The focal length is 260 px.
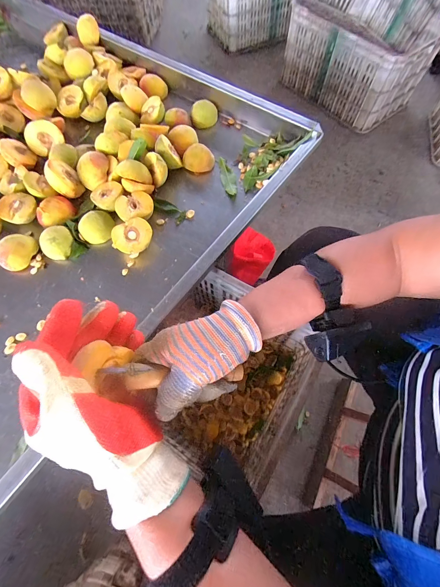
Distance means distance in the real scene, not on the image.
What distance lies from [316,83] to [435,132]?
0.537m

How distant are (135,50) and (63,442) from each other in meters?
0.782

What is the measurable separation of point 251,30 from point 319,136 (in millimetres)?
1300

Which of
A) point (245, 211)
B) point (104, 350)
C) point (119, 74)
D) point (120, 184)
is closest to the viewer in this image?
point (104, 350)

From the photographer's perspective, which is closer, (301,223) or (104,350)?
(104,350)

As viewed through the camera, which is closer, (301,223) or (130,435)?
(130,435)

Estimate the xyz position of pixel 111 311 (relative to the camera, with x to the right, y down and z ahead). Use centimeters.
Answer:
(-10.5, 1.7, 25.2)

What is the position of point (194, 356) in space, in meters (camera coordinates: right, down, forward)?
(-0.022, 0.054, 0.226)

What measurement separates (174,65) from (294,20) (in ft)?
2.940

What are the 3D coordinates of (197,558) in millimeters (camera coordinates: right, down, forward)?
(-16, 195, 193)

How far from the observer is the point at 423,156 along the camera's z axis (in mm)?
1064

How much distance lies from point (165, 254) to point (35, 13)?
0.865 meters

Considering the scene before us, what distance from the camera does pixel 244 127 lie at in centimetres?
55.9

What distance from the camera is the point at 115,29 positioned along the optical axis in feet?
4.356

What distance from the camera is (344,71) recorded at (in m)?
1.049

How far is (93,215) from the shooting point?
436 mm

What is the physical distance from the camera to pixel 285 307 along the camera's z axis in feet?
0.864

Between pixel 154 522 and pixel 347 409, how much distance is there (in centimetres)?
61.6

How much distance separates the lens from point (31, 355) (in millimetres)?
191

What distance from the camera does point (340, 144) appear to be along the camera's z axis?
1069mm

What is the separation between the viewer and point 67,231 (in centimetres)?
43.2

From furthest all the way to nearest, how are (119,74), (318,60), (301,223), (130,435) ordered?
(318,60) → (301,223) → (119,74) → (130,435)

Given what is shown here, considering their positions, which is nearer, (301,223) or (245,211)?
(245,211)
